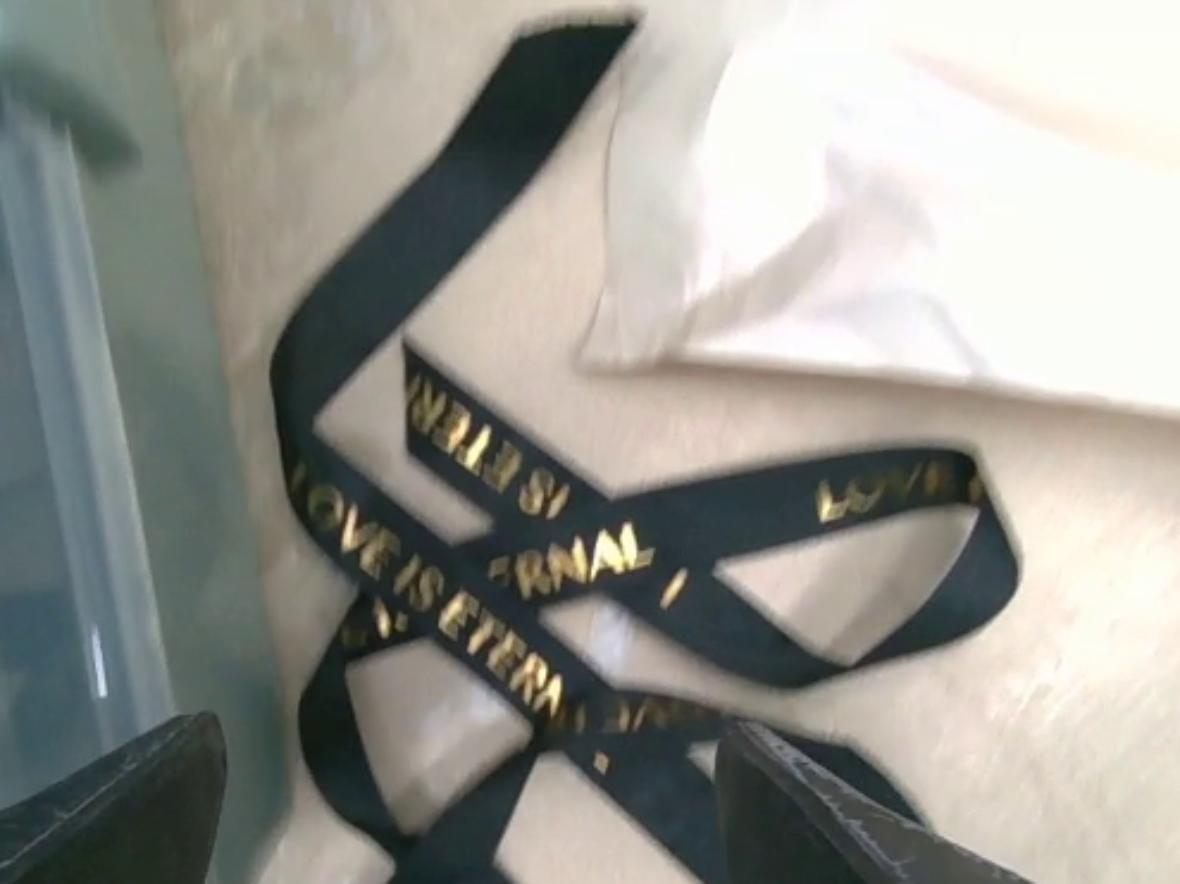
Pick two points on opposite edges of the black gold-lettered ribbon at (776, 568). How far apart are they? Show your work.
Actual size ≈ 17.2 cm
Opposite edges: (353, 603), (1011, 549)
Size in the image = √((1011 - 353)² + (603 - 549)²) = 660 px
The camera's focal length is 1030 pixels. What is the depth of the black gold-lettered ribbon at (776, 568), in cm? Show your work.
Depth = focal length · actual size / size in the image = 1030 · 17.2 / 660 = 26.8 cm
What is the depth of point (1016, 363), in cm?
24.1
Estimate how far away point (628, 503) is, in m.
0.278
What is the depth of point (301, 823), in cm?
29.0
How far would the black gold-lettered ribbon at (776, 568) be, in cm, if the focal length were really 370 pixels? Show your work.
Depth = focal length · actual size / size in the image = 370 · 17.2 / 660 = 9.6 cm
